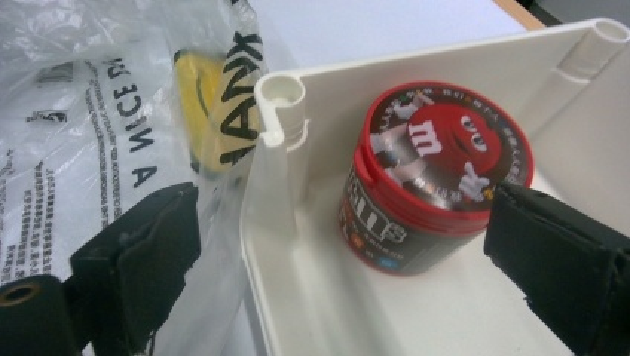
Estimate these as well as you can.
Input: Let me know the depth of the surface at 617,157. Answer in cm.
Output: Estimated at 17.2 cm.
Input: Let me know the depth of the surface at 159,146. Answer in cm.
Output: Estimated at 19.7 cm.
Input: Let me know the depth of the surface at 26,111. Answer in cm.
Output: Estimated at 20.0 cm.
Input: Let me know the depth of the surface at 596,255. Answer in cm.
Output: Estimated at 6.1 cm.
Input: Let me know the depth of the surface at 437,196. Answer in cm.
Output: Estimated at 10.7 cm.
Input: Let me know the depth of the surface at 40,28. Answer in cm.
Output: Estimated at 19.2 cm.
